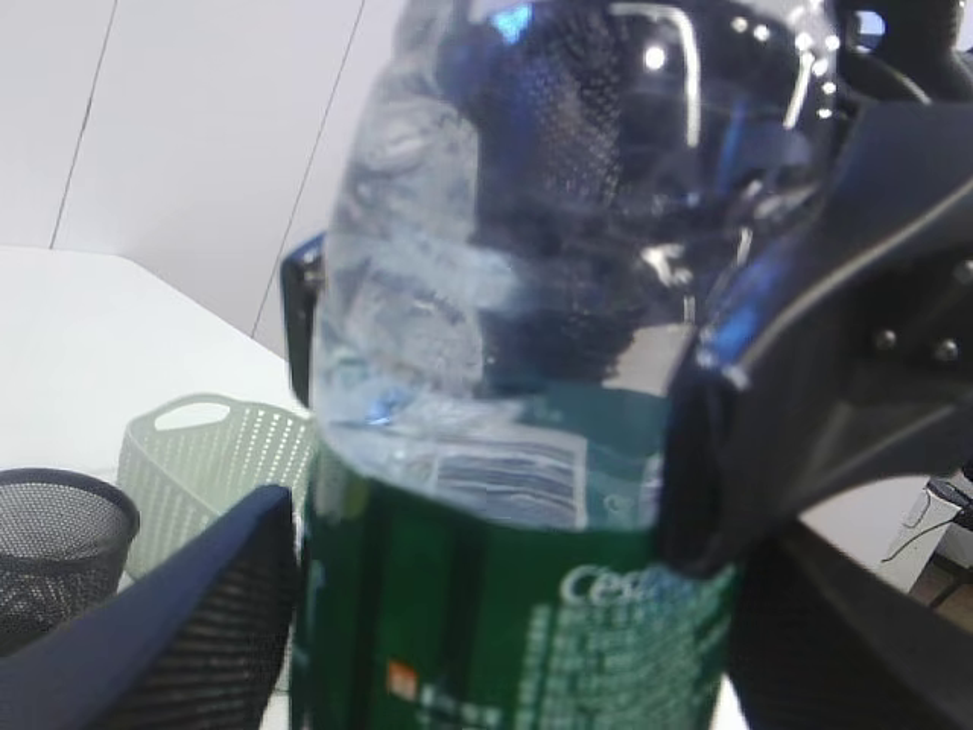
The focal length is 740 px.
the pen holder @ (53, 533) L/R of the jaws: Left
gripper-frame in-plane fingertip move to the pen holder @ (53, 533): 23.2 centimeters left and 16.5 centimeters down
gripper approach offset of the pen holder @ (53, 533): 23.2 centimeters
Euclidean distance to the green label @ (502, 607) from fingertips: 4.4 centimeters
